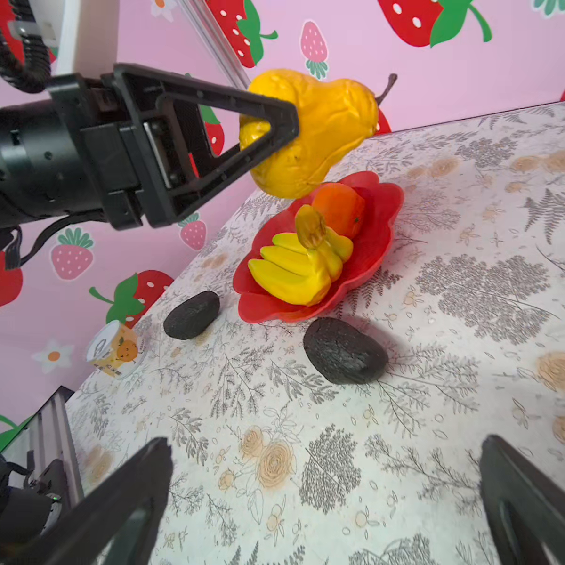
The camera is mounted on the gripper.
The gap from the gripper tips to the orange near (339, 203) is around 33.0 cm.
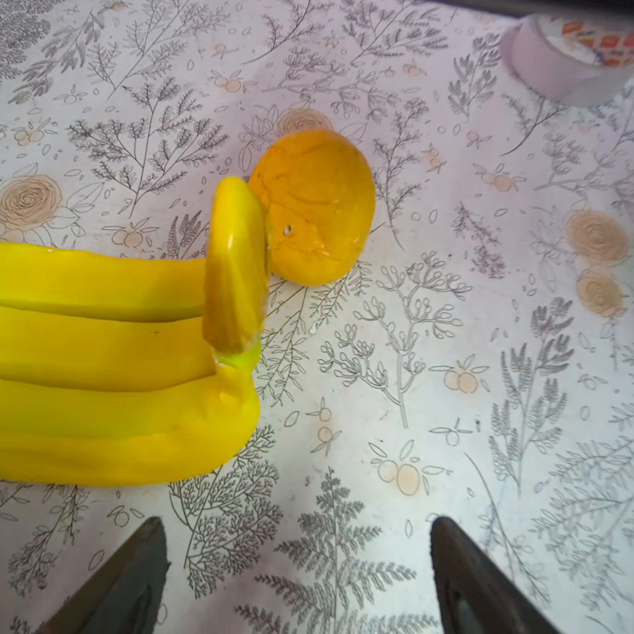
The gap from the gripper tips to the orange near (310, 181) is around 12.5 cm.
